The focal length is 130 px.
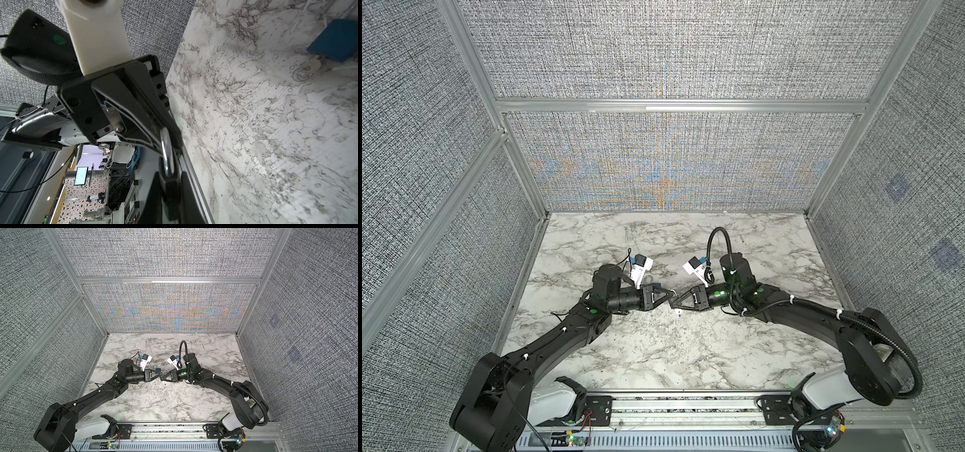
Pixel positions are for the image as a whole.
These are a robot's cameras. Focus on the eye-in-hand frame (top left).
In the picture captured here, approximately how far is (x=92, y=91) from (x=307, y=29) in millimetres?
276

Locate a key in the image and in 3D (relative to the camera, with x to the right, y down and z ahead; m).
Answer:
(308, 65), at (0.171, -0.050, 0.159)

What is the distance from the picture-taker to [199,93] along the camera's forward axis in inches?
14.38

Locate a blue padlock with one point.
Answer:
(337, 40)

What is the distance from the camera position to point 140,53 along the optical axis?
0.600 meters

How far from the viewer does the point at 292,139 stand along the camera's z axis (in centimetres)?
16.7

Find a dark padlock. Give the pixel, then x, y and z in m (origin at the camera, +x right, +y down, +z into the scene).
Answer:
(172, 190), at (-0.001, 0.045, 0.073)

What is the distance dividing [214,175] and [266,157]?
0.380 feet

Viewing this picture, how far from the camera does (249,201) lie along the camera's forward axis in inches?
7.91

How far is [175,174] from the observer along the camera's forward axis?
0.244 feet

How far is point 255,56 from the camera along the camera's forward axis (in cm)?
23.1

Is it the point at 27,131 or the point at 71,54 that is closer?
the point at 71,54

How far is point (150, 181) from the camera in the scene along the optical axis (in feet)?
1.888

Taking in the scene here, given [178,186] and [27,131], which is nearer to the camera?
[178,186]

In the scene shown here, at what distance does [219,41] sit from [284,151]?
10.47 inches

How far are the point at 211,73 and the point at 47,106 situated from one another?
38.2 centimetres

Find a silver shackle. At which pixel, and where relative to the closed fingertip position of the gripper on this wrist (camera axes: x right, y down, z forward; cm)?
(166, 147), offset (-0.4, -2.8, -1.9)

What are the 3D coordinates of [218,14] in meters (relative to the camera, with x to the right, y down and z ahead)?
(0.123, -0.241, 0.347)

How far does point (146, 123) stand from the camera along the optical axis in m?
0.081

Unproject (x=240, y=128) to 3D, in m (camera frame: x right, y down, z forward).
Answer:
(0.125, 0.037, 0.234)

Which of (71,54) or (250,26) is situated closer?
(71,54)
